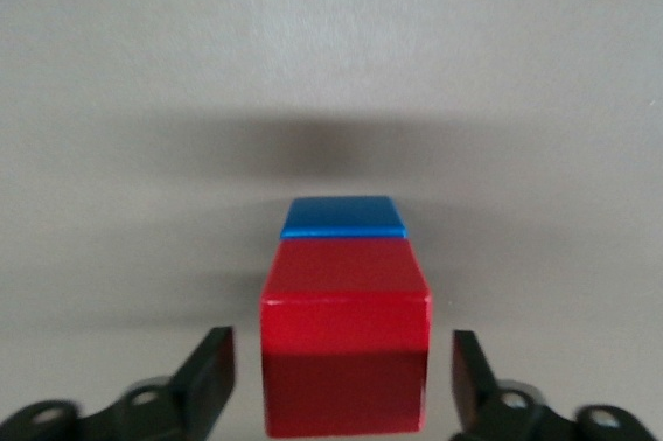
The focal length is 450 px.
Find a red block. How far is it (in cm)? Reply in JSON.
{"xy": [346, 302], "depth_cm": 12.8}
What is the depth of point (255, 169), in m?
0.21
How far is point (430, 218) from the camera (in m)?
0.23
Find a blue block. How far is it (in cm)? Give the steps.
Position in the image: (318, 216)
Endpoints: (287, 217), (399, 216)
Apparent size = √((399 - 287)² + (217 - 216)²) = 112 px
Physical size ≈ 4.8 cm
Depth = focal length · physical size / apparent size = 450 · 4.8 / 112 = 19.3 cm
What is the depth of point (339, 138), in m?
0.21
